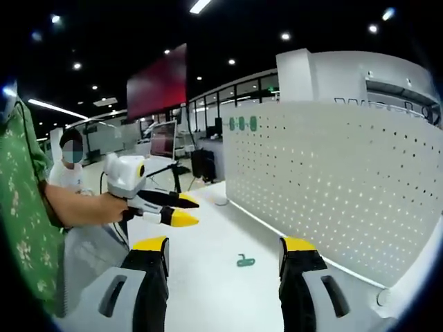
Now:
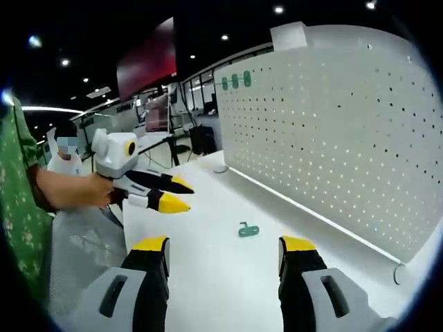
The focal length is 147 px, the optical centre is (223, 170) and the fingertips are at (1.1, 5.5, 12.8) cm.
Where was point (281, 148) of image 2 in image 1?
[279, 185]
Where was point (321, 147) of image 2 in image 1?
[316, 184]
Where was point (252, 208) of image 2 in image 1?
[249, 241]
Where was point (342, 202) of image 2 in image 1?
[333, 231]
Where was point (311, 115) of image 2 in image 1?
[309, 155]
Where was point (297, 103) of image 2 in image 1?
[296, 146]
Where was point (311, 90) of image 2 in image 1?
[310, 136]
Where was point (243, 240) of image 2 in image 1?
[241, 269]
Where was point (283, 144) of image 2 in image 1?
[281, 181]
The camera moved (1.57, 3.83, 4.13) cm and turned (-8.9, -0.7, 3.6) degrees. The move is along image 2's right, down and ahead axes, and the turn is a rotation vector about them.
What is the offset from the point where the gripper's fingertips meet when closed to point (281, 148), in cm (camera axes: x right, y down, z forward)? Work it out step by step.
Same point in image 1: (279, 185)
Lens distortion: too large to triangulate
Estimated depth: about 32.9 cm
Right of the camera: about 13.8 cm
Down from the camera: about -5.4 cm
Offset = (right, down, depth) - fingertips = (13.8, -5.4, 32.9) - (1.1, 5.5, 12.8) = (12.7, -10.9, 20.1) cm
If I closed now, would that point be between the fingertips? no
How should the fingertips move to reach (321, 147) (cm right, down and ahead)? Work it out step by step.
Same point in image 1: (316, 184)
Lens distortion: too large to triangulate
Estimated depth: about 23.9 cm
Right of the camera: about 19.2 cm
Down from the camera: about -4.6 cm
Offset = (right, down, depth) - fingertips = (19.2, -4.6, 23.9) - (1.1, 5.5, 12.8) = (18.1, -10.1, 11.1) cm
If I closed now, would that point be between the fingertips? no
